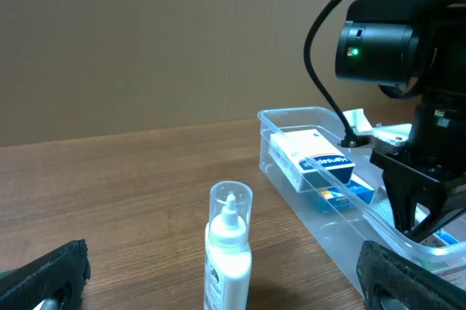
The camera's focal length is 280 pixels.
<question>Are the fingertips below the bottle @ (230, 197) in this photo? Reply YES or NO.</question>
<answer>YES.</answer>
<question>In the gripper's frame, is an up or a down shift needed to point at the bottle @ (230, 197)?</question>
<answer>Down.</answer>
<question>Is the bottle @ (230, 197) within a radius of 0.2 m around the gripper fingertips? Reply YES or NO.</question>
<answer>YES.</answer>
